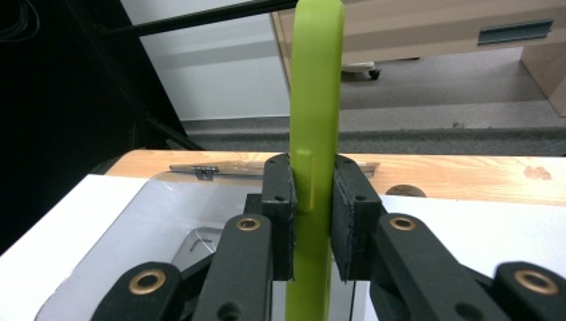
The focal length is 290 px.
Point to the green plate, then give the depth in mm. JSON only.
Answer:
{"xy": [318, 100], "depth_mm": 83}

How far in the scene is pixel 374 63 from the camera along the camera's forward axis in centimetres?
198.6

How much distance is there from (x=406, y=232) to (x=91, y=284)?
0.288m

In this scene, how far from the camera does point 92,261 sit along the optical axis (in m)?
0.255

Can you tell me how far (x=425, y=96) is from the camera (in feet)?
5.161

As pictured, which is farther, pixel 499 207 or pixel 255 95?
pixel 255 95

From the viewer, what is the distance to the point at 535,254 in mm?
259

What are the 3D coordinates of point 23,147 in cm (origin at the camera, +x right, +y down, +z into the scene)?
(-104.0, -4.9, 115.5)

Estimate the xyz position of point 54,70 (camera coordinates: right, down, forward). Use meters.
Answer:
(-0.974, -0.383, 1.226)

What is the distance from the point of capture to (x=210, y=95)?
1656 millimetres

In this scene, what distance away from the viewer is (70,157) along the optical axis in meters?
1.315

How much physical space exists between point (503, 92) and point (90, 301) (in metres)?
1.809

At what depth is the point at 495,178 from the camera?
35.4 cm

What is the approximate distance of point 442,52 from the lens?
120.2 cm

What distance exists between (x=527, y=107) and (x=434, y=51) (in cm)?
55.0

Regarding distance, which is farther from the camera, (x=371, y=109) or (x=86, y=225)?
(x=371, y=109)

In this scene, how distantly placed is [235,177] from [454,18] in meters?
1.217

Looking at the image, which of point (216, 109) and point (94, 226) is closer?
point (94, 226)
